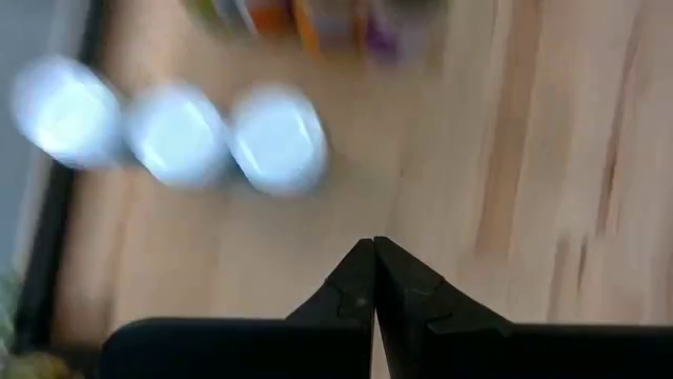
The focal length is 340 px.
Q: How much farther away does the point at (559, 151) sit than the point at (221, 45)?
Options: 8cm | 14cm | 4cm | 26cm
A: 4cm
Q: Any idea how far the point at (597, 179) is from the point at (355, 190)?
Options: 23cm | 39cm
A: 23cm
Q: Camera distance of the point at (147, 92)?
Options: 66cm | 32cm | 138cm | 15cm
A: 32cm
Q: Tell me the distance between the camera and the point at (355, 190).
Options: 96cm | 181cm | 27cm | 51cm
A: 27cm
Q: Tell me how far into the scene the point at (143, 31) sits, measured from the camera.
Options: 15cm | 32cm
A: 32cm
